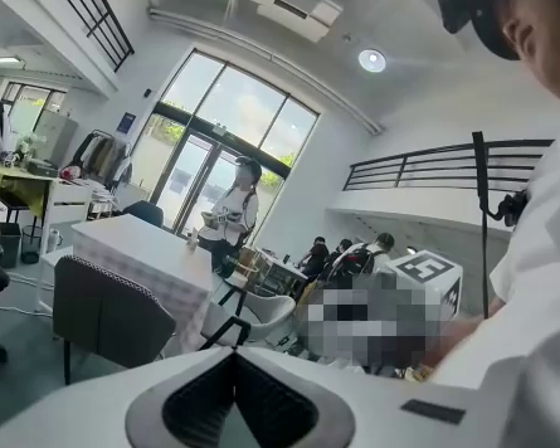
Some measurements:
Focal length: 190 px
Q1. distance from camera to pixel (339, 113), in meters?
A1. About 4.775m.

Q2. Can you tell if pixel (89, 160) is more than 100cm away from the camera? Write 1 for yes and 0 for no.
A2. 1

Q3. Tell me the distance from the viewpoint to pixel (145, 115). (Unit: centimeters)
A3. About 328.5cm.

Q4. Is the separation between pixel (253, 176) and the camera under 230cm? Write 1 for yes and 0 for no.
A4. 1

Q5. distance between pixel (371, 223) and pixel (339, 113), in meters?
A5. About 2.879m.

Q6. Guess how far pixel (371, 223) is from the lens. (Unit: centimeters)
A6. About 484.2cm.

